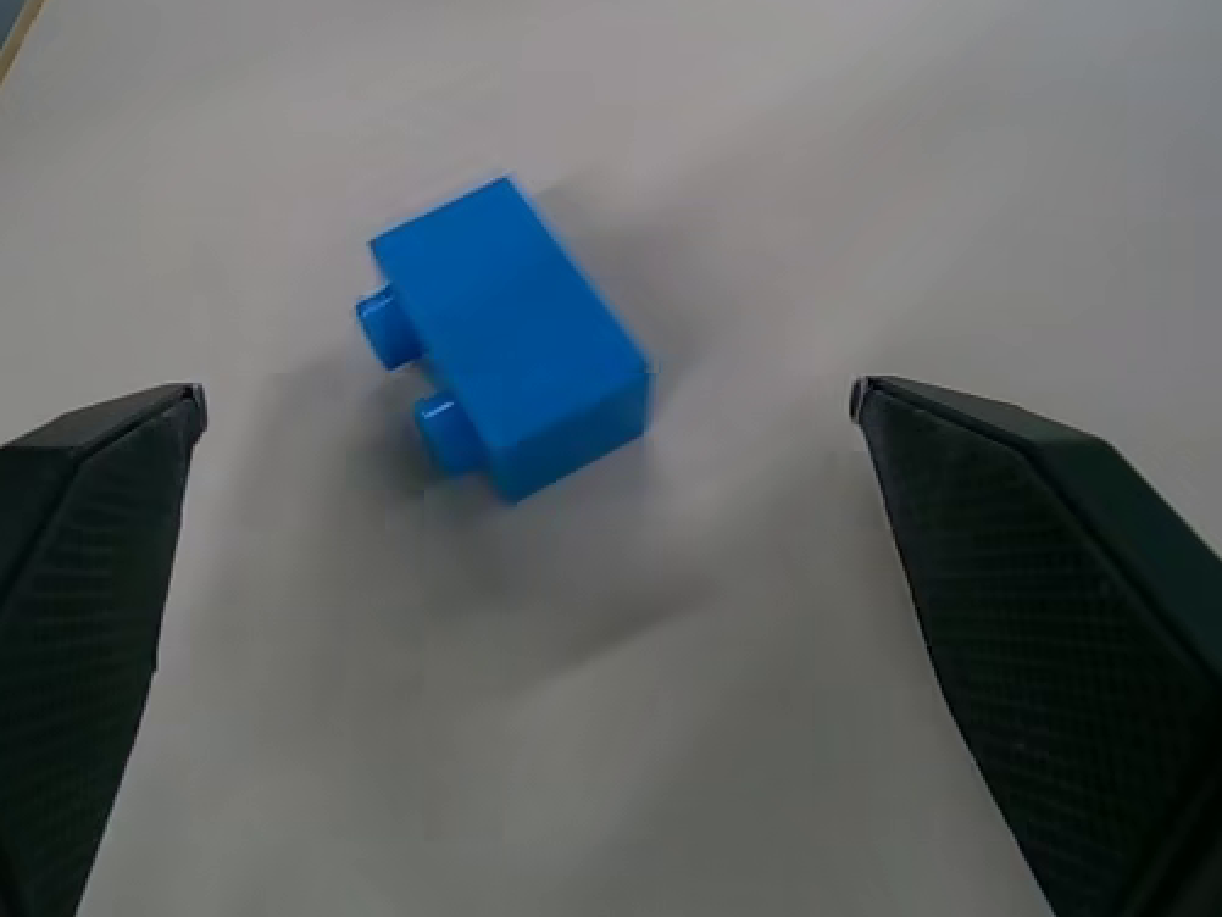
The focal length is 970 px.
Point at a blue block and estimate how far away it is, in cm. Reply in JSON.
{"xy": [537, 371], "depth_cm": 10.1}
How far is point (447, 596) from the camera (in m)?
0.10
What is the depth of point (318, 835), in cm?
8.8
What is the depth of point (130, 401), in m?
0.09
